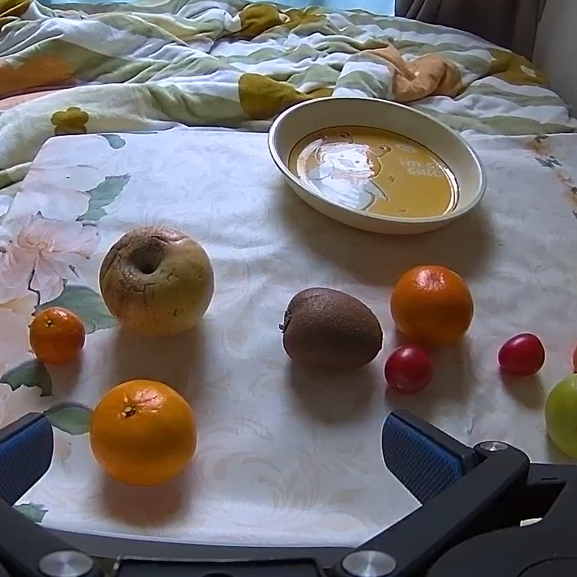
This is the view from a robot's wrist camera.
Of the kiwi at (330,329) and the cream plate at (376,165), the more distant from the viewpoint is the cream plate.
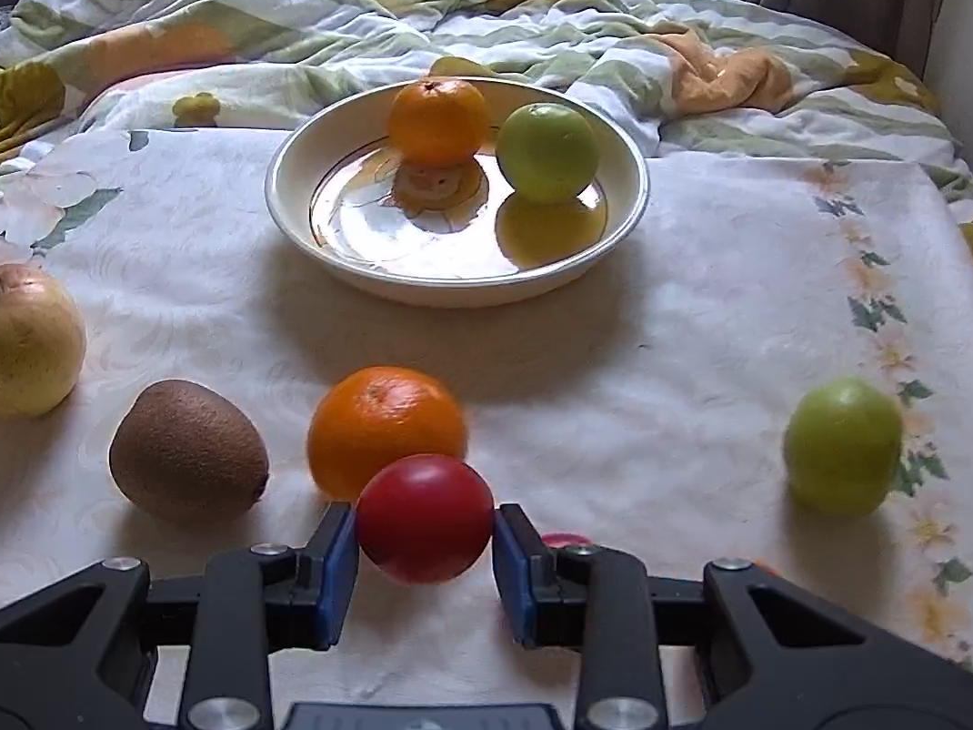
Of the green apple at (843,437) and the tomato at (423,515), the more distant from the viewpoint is the green apple.
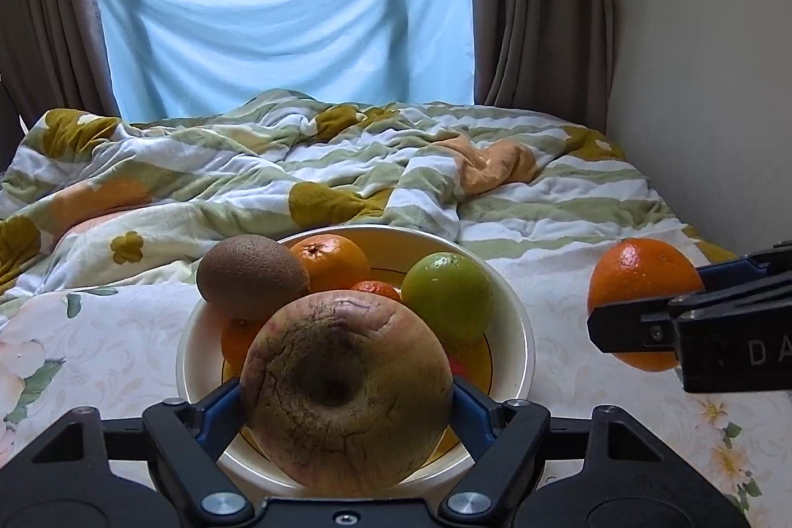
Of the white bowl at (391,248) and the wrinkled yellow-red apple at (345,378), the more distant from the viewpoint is the white bowl.
